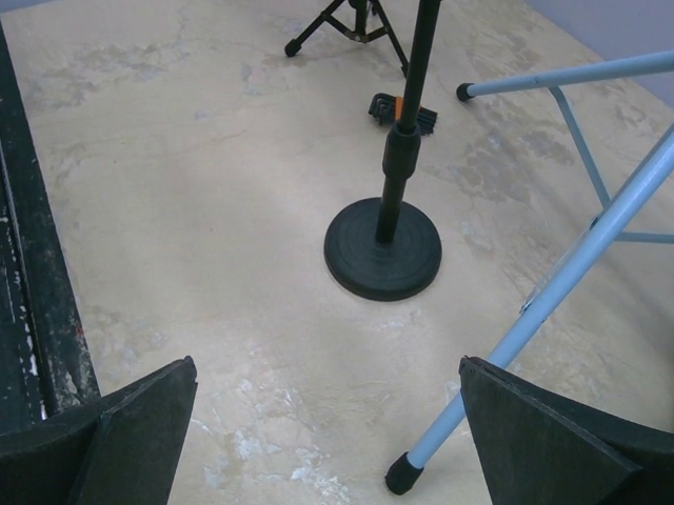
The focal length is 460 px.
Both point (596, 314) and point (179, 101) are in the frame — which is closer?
point (596, 314)

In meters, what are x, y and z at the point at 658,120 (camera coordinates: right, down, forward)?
(0.389, -0.160, 0.551)

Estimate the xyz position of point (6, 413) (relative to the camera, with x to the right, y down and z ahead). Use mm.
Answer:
(-251, 123, 340)

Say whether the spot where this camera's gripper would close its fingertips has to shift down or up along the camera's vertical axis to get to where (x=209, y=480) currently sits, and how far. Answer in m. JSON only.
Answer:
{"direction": "down", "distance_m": 0.126}

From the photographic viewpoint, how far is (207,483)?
0.322m

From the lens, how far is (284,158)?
0.499 meters

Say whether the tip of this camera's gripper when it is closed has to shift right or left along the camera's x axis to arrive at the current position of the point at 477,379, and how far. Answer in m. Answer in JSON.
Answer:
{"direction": "right", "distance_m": 0.043}

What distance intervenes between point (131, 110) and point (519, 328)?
48.9 centimetres

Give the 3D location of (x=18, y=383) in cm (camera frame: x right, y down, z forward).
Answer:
(-25.2, 10.4, 35.4)

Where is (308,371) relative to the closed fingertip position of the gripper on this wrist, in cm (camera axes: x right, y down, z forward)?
(-2.0, 5.9, 22.3)

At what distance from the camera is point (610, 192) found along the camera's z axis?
0.484m

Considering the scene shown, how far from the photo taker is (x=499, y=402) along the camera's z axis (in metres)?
0.112

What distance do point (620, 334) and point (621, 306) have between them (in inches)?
1.12

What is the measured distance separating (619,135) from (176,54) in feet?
1.842

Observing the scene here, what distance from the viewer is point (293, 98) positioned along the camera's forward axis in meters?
0.556

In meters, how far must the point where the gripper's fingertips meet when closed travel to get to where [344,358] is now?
0.235

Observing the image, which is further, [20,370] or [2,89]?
[2,89]

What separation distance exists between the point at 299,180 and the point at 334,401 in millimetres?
233

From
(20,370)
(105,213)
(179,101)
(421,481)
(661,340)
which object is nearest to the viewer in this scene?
(421,481)

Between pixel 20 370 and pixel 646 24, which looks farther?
pixel 646 24

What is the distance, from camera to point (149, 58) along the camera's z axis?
59.4 cm

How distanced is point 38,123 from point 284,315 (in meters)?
0.384

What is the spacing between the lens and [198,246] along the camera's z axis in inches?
17.06

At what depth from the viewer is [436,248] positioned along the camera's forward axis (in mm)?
422

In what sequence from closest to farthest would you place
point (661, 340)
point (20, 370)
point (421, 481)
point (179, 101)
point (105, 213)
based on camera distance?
point (421, 481), point (20, 370), point (661, 340), point (105, 213), point (179, 101)

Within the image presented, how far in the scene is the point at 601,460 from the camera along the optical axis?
0.231 ft
